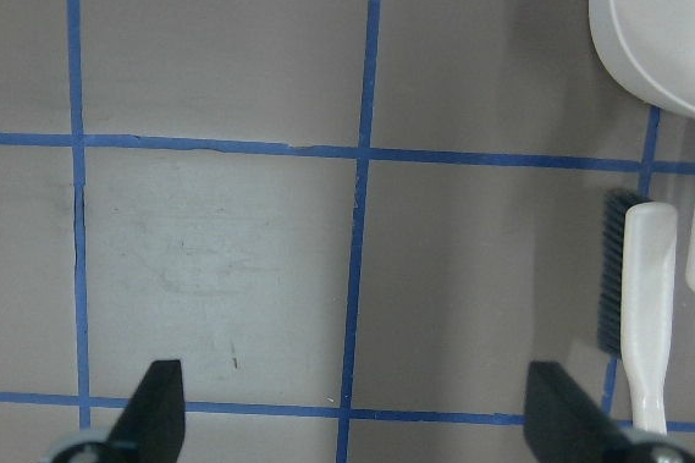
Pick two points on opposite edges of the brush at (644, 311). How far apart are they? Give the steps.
Real size ≈ 5.9 cm
Edges: (600, 309), (672, 313)
Apparent size = √((672 - 600)² + (313 - 309)²) = 72 px
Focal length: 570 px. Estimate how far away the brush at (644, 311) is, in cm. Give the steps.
Depth = focal length · real size / apparent size = 570 · 5.9 / 72 = 46.7 cm
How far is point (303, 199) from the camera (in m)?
0.483
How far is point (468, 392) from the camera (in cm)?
50.2
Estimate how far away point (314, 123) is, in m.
0.475
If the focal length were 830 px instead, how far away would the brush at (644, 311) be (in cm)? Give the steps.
Depth = focal length · real size / apparent size = 830 · 5.9 / 72 = 68.0 cm
